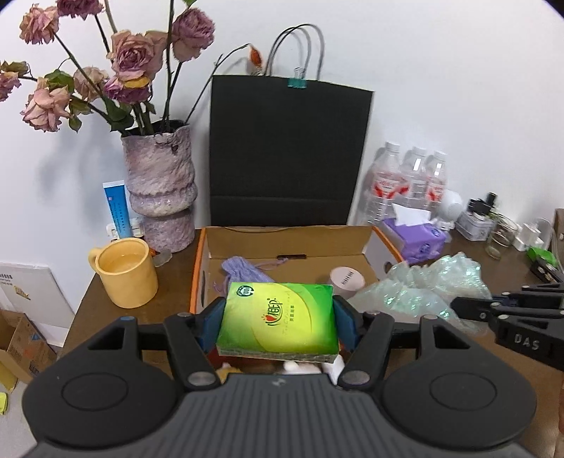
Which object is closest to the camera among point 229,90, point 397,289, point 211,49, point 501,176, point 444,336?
point 444,336

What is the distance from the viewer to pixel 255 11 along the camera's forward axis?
0.350 meters

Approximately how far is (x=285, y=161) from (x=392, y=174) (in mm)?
255

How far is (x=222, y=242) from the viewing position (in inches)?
18.23

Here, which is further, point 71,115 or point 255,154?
point 255,154

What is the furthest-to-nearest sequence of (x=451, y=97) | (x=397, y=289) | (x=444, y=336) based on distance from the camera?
(x=451, y=97), (x=397, y=289), (x=444, y=336)

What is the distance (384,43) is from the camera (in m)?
0.399

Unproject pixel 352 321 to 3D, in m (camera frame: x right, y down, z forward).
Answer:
(0.032, 0.037, 0.109)

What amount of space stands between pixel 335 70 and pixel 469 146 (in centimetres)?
42.6

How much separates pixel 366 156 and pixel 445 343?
536 mm

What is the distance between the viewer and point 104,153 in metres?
0.462

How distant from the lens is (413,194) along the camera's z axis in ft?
1.806

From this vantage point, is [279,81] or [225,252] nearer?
[279,81]

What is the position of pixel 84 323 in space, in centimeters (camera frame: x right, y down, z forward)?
(-31.5, 14.0, 32.2)

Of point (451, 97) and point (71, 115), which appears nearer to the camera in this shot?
point (71, 115)

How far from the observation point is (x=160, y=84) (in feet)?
1.335

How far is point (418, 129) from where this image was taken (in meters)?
0.516

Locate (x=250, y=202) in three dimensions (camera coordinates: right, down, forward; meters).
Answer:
(-0.051, -0.060, 0.444)

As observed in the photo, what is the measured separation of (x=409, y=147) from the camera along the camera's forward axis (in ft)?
1.775

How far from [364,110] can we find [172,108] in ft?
1.159

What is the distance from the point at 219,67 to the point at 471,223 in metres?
0.760

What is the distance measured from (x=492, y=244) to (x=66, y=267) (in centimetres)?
129.4

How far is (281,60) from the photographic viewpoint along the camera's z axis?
414 millimetres
